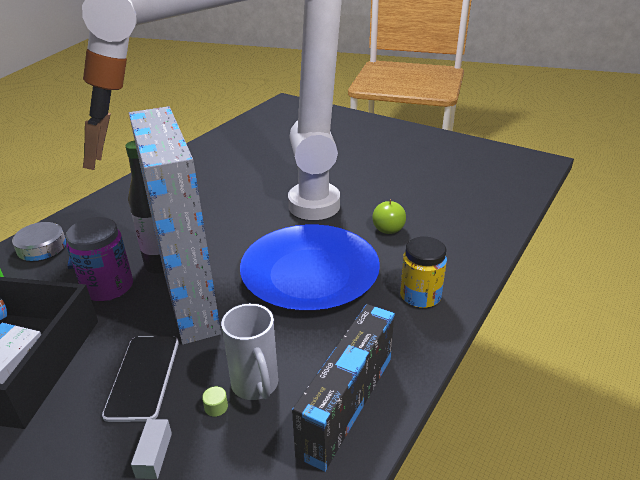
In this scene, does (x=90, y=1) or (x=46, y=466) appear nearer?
(x=46, y=466)

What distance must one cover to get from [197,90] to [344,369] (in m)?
3.225

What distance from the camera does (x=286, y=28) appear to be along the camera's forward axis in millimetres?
4220

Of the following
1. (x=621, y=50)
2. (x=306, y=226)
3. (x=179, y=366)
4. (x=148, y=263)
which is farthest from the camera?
(x=621, y=50)

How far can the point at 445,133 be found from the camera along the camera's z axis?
142.9 centimetres

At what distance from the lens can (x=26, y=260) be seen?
1.003 metres

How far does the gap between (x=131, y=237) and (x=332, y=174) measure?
1.494 feet

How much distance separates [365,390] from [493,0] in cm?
366.0

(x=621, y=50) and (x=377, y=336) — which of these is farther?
(x=621, y=50)

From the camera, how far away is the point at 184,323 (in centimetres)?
81.2

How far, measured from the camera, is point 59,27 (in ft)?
14.056

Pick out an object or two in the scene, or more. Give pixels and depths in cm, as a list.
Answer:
- plate [309,267]: 97.6 cm
- box [177,221]: 71.8 cm

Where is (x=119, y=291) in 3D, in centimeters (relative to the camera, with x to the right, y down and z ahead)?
(-32.7, 8.4, 91.3)

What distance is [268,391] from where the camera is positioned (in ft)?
2.272

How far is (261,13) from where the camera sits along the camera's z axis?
420.9 centimetres

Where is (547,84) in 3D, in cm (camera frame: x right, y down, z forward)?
(145.7, -99.6, 358.7)

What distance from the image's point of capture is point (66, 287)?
0.832m

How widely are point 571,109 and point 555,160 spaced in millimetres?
2225
